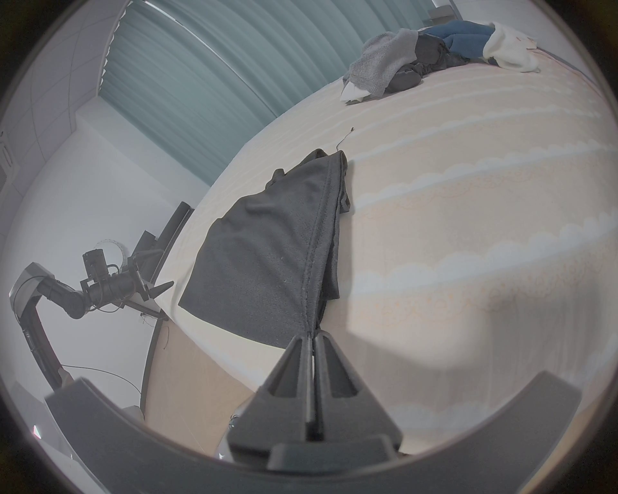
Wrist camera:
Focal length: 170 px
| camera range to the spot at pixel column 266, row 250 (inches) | 7 |
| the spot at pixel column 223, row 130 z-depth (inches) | 59 |
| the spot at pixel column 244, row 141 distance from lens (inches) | 64 |
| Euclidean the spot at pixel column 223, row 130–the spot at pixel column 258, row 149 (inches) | 56 |
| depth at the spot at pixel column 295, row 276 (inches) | 5 |
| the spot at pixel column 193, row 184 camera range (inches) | 84 |
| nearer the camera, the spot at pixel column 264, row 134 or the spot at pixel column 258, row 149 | spot at pixel column 258, row 149 |
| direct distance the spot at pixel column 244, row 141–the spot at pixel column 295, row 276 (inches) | 81 |
